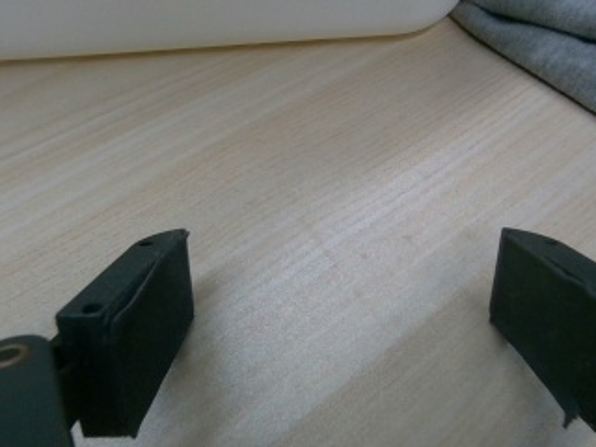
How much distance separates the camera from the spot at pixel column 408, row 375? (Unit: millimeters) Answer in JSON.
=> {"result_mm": 97}
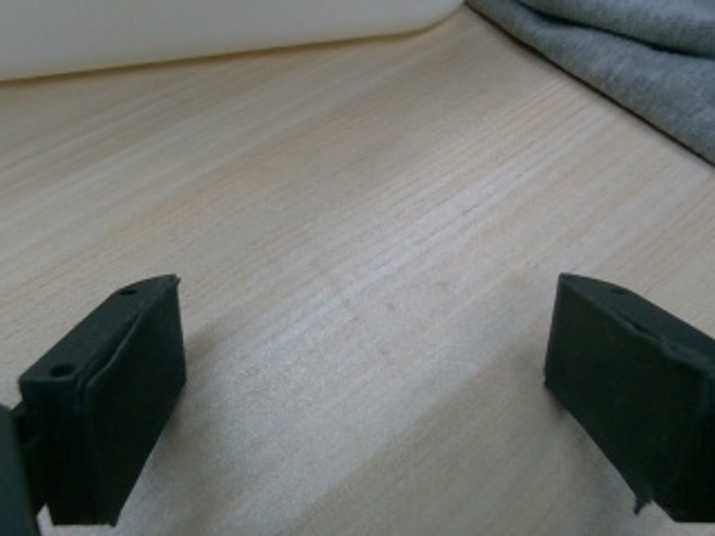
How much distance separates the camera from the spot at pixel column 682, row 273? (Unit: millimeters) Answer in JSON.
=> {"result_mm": 124}
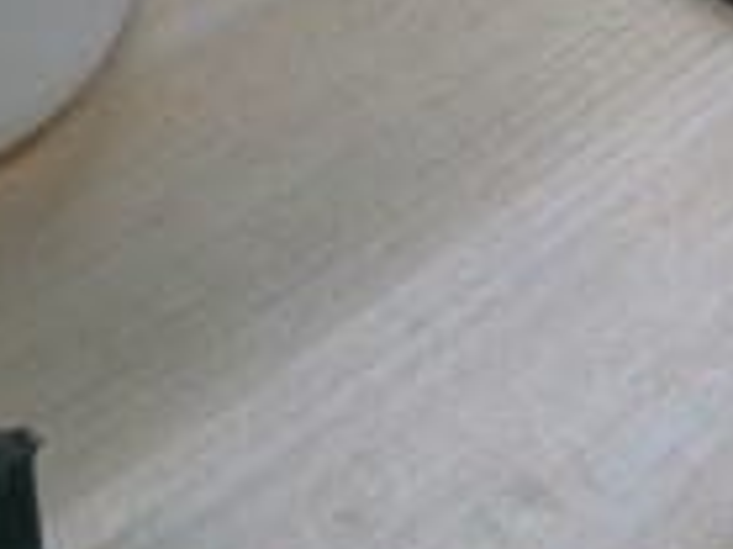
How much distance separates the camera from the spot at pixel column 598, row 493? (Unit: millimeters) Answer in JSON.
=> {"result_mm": 111}
